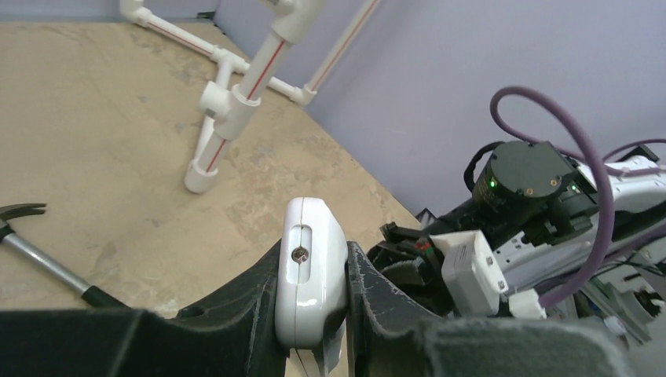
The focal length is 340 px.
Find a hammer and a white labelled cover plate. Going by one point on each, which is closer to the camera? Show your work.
Hammer: pixel (98, 298), depth: about 32.1 cm
White labelled cover plate: pixel (311, 298), depth: about 9.4 cm
Compare the depths: 9.4 < 32.1
Closer: white labelled cover plate
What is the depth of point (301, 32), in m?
0.314
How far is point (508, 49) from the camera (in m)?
0.655
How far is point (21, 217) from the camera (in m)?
0.339
